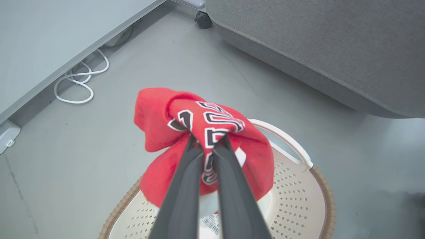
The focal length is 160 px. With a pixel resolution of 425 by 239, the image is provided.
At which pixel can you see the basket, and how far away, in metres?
(299, 195), 0.262 metres

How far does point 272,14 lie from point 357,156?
1.274 ft

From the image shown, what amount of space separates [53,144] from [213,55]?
1.751 feet

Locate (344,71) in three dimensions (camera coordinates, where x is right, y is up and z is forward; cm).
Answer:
(25.5, 8.2, 30.5)

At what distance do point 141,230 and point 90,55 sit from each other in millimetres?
595

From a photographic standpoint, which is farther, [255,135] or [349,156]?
[349,156]

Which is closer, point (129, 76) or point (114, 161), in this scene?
point (114, 161)

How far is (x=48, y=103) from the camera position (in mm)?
488

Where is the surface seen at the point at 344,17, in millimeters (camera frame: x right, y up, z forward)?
(211, 155, 248)

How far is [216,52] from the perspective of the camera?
55.0cm

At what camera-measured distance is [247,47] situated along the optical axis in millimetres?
448

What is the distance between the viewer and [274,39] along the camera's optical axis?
36.0 cm

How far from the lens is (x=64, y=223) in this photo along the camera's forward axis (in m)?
0.340

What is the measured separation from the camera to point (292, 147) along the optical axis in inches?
8.93

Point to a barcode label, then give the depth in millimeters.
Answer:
[212,221], 324 millimeters

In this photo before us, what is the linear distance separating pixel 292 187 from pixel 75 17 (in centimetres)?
64.7

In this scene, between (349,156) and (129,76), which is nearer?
(349,156)

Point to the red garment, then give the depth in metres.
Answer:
(159, 109), 0.102 metres

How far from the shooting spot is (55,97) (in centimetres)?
49.7

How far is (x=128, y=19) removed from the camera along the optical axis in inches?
20.81
